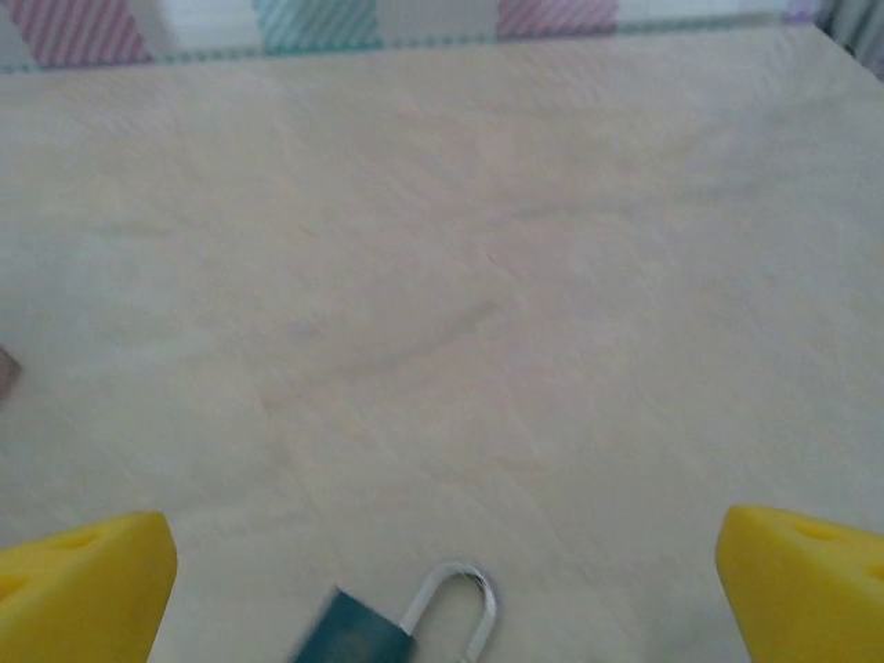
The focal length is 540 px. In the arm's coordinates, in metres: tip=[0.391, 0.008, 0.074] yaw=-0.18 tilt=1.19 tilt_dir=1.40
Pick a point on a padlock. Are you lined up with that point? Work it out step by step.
Padlock: at (359, 636)
Where the gripper would land if it went straight down: (452, 631)
Gap right in the image ≈ -0.023 m
Gap up in the image ≈ -0.003 m
Image right, in the arm's axes = (cos(yaw), sin(yaw)) = (cos(-0.18), sin(-0.18)) = (0.984, -0.179)
Image up, in the arm's axes = (-sin(yaw), cos(yaw)) = (0.179, 0.984)
Move = gap right * image right + gap up * image up = -0.023 * (0.984, -0.179) + (-0.003) * (0.179, 0.984) = (-0.023, 0.001) m
Target = tip + move = (0.391, 0.008) + (-0.023, 0.001) = (0.368, 0.009) m
Length of the move = sqrt((-0.023)^2 + 0.001^2) = 0.023 m
Lined up (within 0.02 m)? 0.023 >= 0.02, so no
